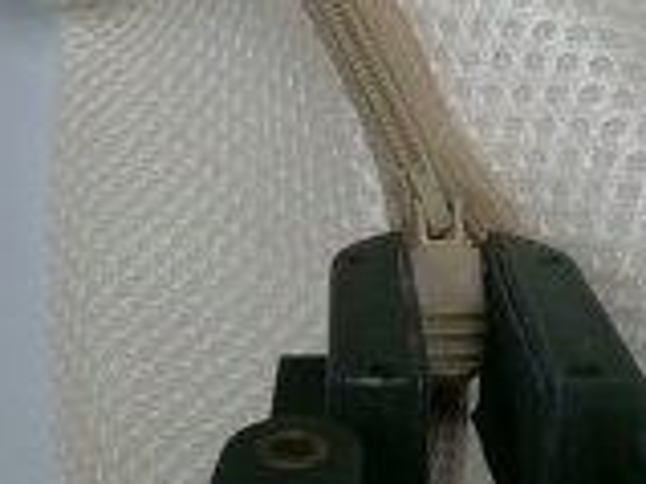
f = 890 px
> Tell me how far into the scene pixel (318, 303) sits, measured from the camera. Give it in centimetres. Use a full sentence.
From the viewpoint of this photo, pixel (318, 303) is 13.2 centimetres away.
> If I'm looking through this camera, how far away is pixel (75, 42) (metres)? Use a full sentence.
Seen from the camera, pixel (75, 42) lies at a depth of 0.183 metres.
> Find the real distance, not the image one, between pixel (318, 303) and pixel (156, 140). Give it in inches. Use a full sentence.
The distance from pixel (318, 303) to pixel (156, 140) is 2.1 inches.
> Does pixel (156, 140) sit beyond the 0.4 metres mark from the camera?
Nope.
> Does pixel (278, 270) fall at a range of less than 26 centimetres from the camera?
Yep.
